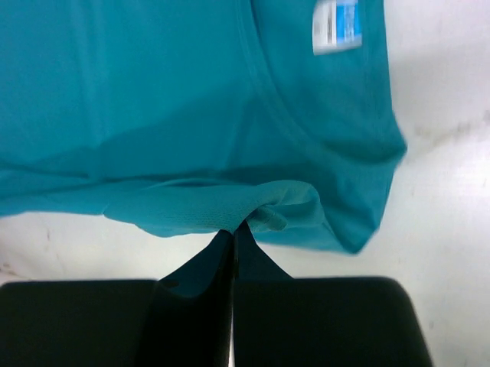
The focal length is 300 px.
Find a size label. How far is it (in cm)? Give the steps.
Pixel: (338, 32)
Endpoints: (312, 27), (360, 27)
Size in the image = 360 - 312 = 48 px
Physical size ≈ 2.7 cm
Distance = focal length * physical size / size in the image = 300 * 2.7 / 48 = 16.9 cm
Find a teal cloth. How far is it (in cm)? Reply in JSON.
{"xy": [172, 118], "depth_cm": 25.2}
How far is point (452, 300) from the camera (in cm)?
21.6
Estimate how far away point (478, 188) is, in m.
0.178
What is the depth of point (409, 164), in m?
0.188
